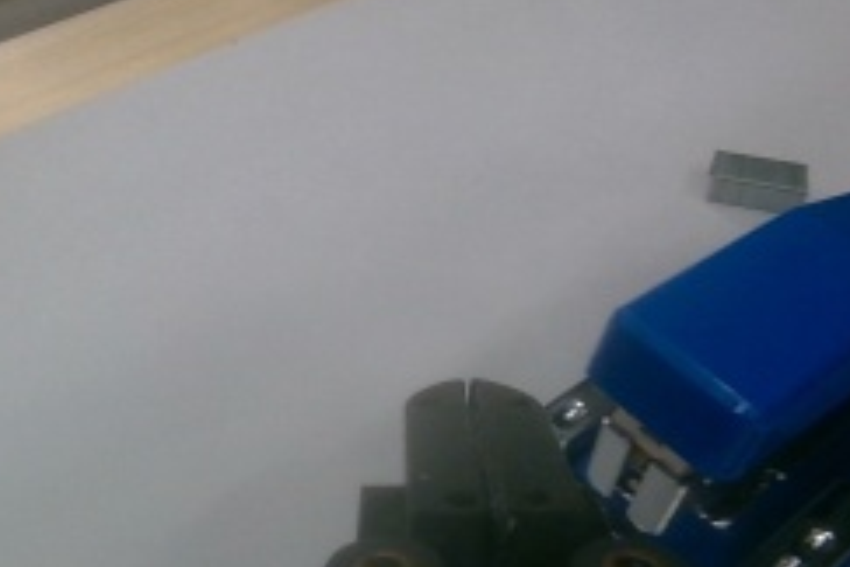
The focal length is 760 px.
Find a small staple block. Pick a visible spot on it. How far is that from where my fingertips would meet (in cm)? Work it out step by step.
Where the fingertips would meet: at (457, 450), depth ≈ 11.4 cm
Small staple block: at (753, 180), depth ≈ 19.8 cm
Ahead = object depth − fingertip depth = 19.8 − 11.4 = 8.4 cm
Right of the fingertips ≈ 8.5 cm
Down from the fingertips ≈ -6.5 cm
Distance = √(ahead² + right² + down²) = √(8.4² + 8.5² + (-6.5)²) = 13.6 cm
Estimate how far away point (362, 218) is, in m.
0.20
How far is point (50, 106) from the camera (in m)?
0.28
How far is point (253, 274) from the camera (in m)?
0.19
